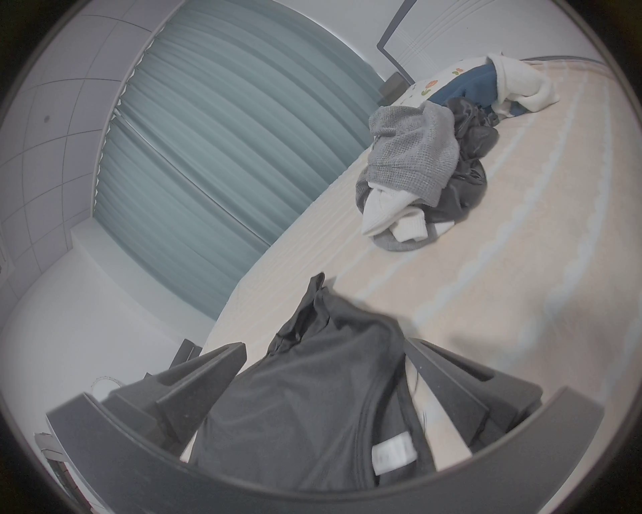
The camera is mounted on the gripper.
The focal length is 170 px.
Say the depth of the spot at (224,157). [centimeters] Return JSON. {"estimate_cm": 120.1}
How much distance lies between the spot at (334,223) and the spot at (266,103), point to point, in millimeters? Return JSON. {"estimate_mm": 1261}
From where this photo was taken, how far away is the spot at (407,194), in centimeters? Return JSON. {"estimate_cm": 16.0}
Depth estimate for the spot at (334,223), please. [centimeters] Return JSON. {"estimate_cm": 49.2}
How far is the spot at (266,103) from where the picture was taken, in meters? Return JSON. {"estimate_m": 1.014}
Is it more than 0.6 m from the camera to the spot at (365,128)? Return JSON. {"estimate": true}
